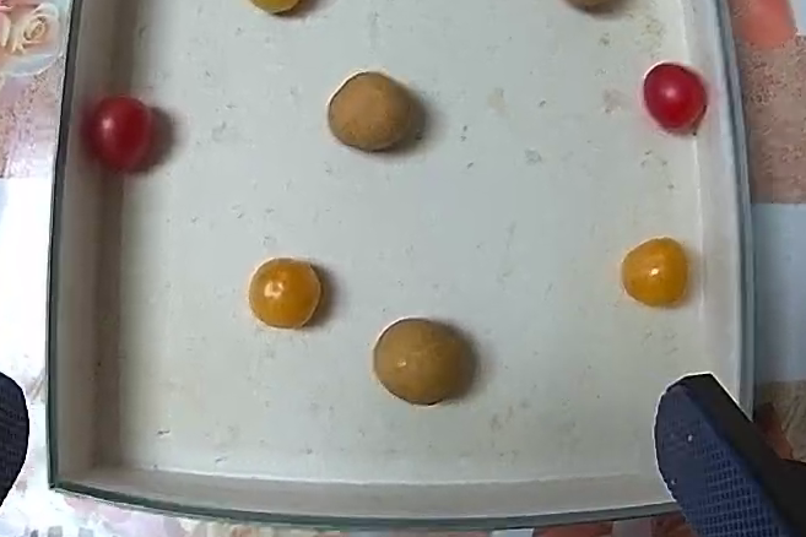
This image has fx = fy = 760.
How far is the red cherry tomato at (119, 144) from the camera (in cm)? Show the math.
Actual size ~ 2.5 cm
Endpoints: (119, 96), (119, 171)
Size in the image = 171 - 96 = 75 px
Distance from the camera = focal length * actual size / size in the image = 760 * 2.5 / 75 = 25.3 cm
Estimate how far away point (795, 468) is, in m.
0.08
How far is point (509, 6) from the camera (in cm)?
25.2
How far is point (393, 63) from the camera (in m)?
0.25
